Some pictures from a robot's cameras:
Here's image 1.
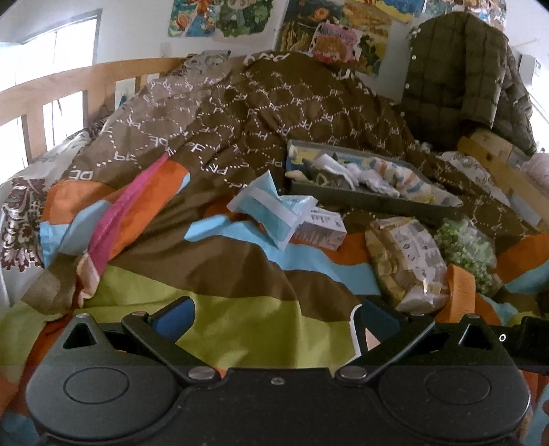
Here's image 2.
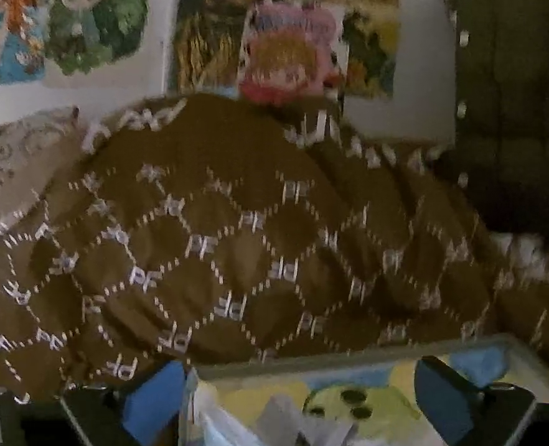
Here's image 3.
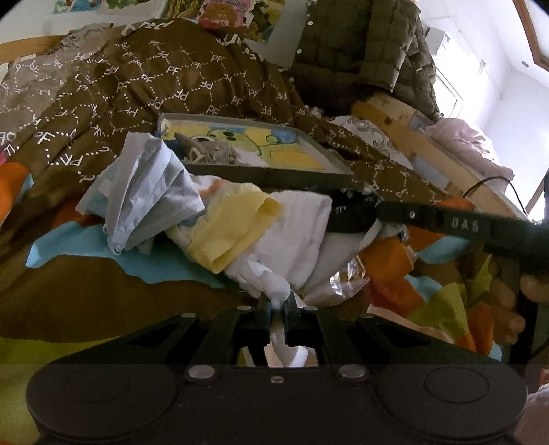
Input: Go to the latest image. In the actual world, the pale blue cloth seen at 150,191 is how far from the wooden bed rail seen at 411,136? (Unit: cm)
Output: 74 cm
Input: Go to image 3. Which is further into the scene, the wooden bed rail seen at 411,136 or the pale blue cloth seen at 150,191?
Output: the wooden bed rail
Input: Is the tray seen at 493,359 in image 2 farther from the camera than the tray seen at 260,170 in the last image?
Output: yep
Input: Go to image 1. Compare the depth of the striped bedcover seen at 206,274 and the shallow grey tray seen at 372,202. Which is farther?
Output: the shallow grey tray
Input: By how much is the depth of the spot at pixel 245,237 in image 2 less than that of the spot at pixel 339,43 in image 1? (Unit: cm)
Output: 48 cm
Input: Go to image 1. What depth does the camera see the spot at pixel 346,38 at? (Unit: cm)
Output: 100 cm
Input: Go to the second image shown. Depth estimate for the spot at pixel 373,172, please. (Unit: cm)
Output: 65 cm
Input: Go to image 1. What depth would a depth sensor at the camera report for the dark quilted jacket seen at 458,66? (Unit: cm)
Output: 66 cm
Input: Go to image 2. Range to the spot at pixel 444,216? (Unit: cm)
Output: 60 cm
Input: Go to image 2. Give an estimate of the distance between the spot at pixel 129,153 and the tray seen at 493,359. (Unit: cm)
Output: 55 cm
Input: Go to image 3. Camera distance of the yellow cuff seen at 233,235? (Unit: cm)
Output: 23 cm
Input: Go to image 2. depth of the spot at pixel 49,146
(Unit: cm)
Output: 66 cm
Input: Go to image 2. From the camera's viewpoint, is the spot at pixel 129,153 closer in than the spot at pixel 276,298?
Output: nope
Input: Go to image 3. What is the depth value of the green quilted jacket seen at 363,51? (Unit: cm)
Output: 74 cm
